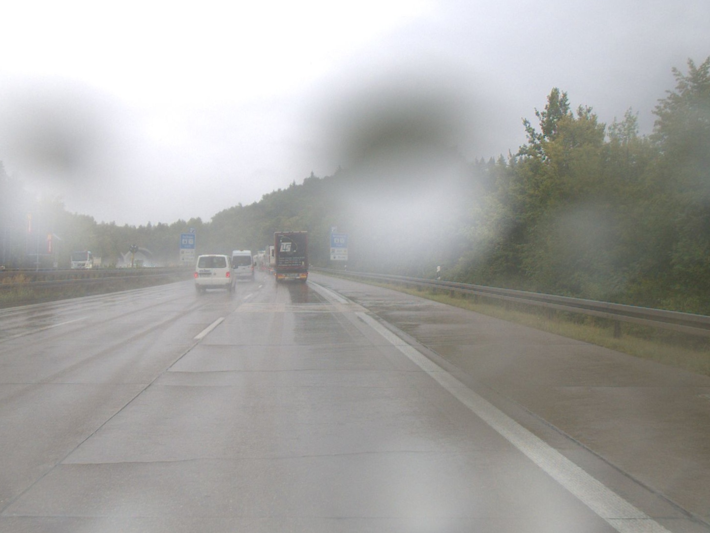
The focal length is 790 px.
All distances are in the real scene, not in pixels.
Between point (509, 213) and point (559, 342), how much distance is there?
26.3 m

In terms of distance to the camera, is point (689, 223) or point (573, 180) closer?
point (689, 223)

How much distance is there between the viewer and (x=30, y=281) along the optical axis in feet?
100

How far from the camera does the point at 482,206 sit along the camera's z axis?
49.2 metres

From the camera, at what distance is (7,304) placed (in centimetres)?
2794

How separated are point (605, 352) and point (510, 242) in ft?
82.2

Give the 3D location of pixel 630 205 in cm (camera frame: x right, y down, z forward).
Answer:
(844, -179, 2480)

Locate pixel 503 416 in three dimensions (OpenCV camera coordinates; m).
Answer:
(1.51, 1.45, 8.19)

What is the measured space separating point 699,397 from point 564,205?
72.1 feet

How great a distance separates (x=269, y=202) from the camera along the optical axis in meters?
61.7

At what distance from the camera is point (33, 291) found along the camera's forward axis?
102 feet

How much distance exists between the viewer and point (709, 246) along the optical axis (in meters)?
20.4

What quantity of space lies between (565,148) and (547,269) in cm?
807

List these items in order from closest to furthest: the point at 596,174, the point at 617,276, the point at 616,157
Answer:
the point at 617,276
the point at 596,174
the point at 616,157

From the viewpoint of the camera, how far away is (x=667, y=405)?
8915 mm

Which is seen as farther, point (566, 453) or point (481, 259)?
point (481, 259)

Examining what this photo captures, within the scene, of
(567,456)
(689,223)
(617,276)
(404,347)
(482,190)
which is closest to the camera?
(567,456)

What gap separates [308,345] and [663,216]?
39.9 meters

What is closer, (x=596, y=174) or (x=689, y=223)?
(x=689, y=223)

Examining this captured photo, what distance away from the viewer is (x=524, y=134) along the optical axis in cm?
4151

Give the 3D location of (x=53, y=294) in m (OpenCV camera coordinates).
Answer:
(-13.15, 1.15, 34.14)

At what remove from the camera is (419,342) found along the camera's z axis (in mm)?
15362

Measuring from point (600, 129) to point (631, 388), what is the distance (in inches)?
1056
